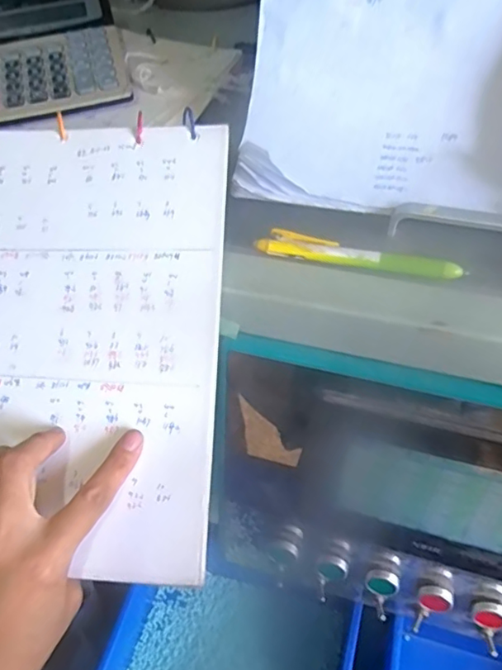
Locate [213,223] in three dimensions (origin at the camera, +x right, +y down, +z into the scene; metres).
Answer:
(-0.025, -0.073, 0.369)

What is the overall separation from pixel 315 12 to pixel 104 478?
364 millimetres

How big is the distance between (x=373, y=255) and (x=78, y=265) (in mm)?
197

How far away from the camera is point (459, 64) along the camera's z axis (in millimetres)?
416

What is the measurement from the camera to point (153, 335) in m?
0.35

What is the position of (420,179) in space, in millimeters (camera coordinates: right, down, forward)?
(123, -113, 417)

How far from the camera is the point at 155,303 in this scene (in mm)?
358

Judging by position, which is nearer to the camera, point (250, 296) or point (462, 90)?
point (250, 296)

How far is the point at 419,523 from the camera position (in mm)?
420

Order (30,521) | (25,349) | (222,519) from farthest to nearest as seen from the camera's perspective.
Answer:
(222,519)
(25,349)
(30,521)

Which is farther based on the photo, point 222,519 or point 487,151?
point 222,519

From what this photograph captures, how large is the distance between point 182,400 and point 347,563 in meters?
0.25

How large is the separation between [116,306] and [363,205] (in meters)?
0.19

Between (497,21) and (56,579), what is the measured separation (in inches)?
17.85

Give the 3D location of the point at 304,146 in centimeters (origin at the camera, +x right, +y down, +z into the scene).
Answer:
(4.0, -14.3, 43.2)

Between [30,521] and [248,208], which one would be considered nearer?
[30,521]

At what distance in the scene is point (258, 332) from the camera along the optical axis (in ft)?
1.25

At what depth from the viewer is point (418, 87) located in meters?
0.42

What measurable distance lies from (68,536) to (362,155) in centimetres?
33.2

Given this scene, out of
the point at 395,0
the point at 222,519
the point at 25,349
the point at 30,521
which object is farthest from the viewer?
the point at 222,519

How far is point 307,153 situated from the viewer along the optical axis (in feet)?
1.41

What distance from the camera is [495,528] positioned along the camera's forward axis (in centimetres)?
40.5

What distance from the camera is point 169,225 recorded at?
0.37 meters
